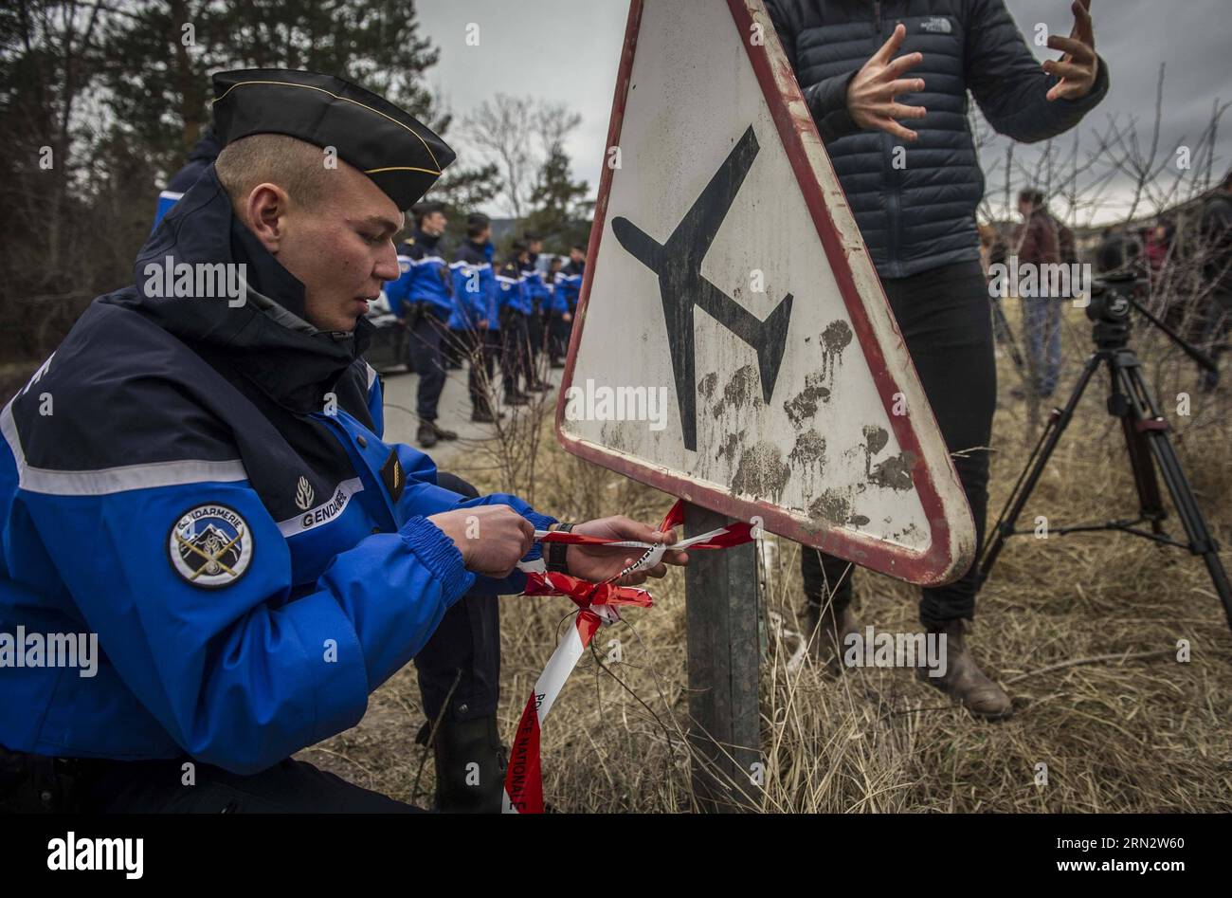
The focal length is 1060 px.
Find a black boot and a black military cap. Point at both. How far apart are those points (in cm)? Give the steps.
Black boot: pixel (469, 767), depth ≈ 158.0 cm
Black military cap: pixel (334, 126), depth ≈ 128.1 cm
Difference in the image plane ≈ 87.7 cm
Depth difference = 158.0 − 128.1 = 29.9 cm
Total distance = √(difference in the image plane² + depth difference²) = √(87.7² + 29.9²) = 92.7 cm
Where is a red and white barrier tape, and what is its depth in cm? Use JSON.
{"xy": [580, 636], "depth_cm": 132.0}
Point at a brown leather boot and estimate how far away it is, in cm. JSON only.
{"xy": [968, 676], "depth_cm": 188.1}
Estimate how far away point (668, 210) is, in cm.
121.4
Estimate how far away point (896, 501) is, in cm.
98.2
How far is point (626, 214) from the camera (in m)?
1.28
